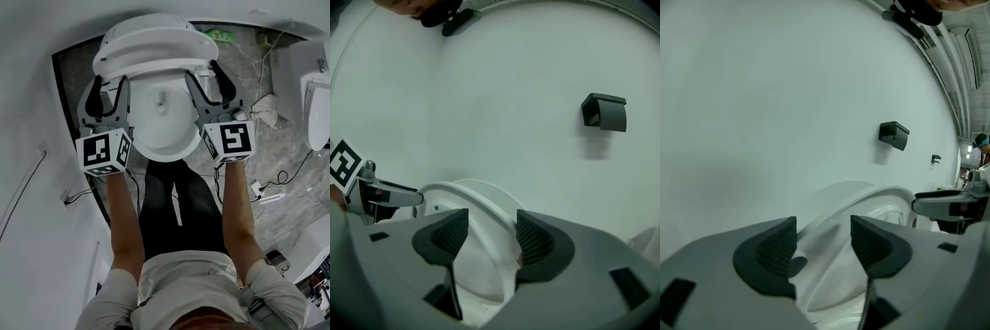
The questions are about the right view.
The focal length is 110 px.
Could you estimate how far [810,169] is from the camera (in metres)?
0.450

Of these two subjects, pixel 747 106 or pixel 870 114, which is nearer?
pixel 747 106

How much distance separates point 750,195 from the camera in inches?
14.57

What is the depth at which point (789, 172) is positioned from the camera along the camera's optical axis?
418 mm

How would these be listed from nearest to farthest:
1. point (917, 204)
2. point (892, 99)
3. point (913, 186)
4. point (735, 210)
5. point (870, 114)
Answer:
point (917, 204)
point (735, 210)
point (870, 114)
point (892, 99)
point (913, 186)

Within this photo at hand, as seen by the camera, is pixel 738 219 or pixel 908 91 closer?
pixel 738 219

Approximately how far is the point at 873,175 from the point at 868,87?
512mm

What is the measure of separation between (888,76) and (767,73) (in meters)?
0.744

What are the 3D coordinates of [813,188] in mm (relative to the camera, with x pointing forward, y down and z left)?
(469, 108, 54)

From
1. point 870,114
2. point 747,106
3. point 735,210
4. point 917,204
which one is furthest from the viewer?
point 870,114

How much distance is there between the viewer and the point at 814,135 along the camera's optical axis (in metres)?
0.434

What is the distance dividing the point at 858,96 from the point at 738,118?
1.828ft

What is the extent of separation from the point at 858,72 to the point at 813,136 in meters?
0.455

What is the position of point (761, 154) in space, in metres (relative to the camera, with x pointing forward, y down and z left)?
(0.368, -0.041, 0.239)

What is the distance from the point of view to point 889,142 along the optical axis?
0.531 m

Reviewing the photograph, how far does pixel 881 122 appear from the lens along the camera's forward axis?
1.855ft

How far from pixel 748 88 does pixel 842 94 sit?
406 mm

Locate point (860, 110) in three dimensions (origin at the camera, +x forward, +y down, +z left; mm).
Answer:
(497, -283, -182)

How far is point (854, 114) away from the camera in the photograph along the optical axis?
0.489 m

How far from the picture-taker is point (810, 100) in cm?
40.2

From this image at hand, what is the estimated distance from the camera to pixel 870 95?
0.509 metres

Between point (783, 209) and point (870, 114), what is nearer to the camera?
point (783, 209)

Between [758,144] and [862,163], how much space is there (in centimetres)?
49.6
